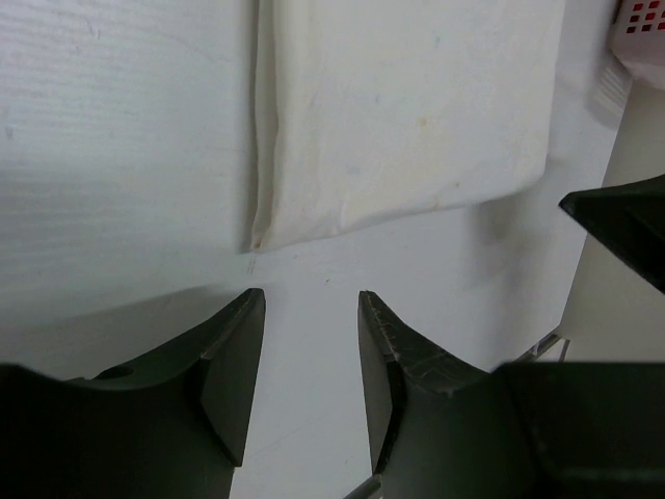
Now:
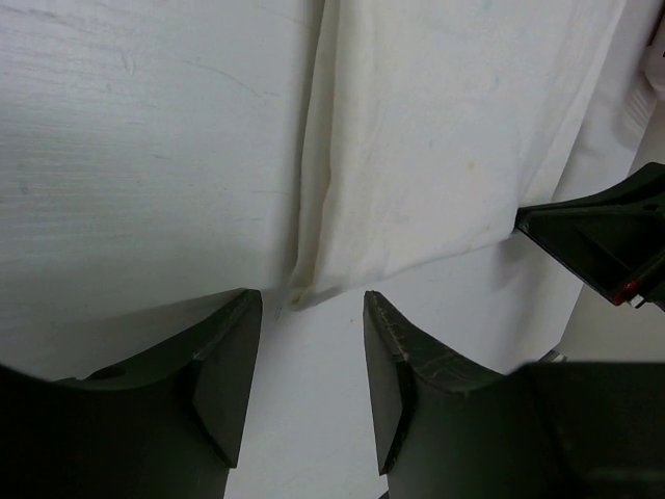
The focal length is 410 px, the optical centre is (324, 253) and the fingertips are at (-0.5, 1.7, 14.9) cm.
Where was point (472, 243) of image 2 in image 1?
[439, 200]
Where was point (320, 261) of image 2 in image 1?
[276, 203]
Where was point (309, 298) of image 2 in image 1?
[269, 239]
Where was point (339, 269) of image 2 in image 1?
[294, 211]
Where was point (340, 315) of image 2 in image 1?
[316, 274]
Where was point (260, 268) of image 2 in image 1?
[228, 221]
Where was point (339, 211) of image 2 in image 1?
[287, 154]
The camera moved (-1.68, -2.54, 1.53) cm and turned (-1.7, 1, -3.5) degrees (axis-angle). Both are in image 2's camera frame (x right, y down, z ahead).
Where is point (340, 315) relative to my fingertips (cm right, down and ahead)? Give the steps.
Same point in image 1: (316, 274)
Lens distortion: small
Without the rotation = (316, 274) rotated by (1.7, -1, 3.5) degrees = (308, 261)
Parallax in y = 261 - 315 = -54 px
Pixels from centre = 261 - 253 = 8 px
Depth = (focal length * move down - pixels from centre * move ahead) / parallax = (410 * (-2.54) - 8 * 1.53) / (-54) = (-1041.4 - 12.24) / (-54) = -1053.64 / (-54) = 19.5 cm
Right of the camera = (x - centre x) * depth / focal length = (340 - 324) * 19.5 / 410 = 0.8 cm
Down from the camera = (y - centre y) * depth / focal length = (315 - 253) * 19.5 / 410 = 2.9 cm
Offset = (right, down, depth) - fingertips = (0.8, 2.9, 19.5) - (-0.5, 1.7, 14.9) = (1.3, 1.2, 4.6) cm
Between the fingers? no
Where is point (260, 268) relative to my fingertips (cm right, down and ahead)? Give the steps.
Same point in image 1: (228, 221)
Lens distortion: small
Without the rotation = (228, 221) rotated by (1.7, -1, 3.5) degrees = (223, 203)
Parallax in y = 203 - 268 = -65 px
Pixels from centre = 203 - 253 = -50 px
Depth = (focal length * move down - pixels from centre * move ahead) / parallax = (410 * (-2.54) - (-50) * 1.53) / (-65) = (-1041.4 - (-76.5)) / (-65) = -964.9 / (-65) = 14.8 cm
Right of the camera = (x - centre x) * depth / focal length = (260 - 324) * 14.8 / 410 = -2.3 cm
Down from the camera = (y - centre y) * depth / focal length = (268 - 253) * 14.8 / 410 = 0.5 cm
Offset = (right, down, depth) - fingertips = (-2.3, 0.5, 14.8) - (-0.5, 1.7, 14.9) = (-1.8, -1.2, -0.1) cm
Between the fingers? maybe
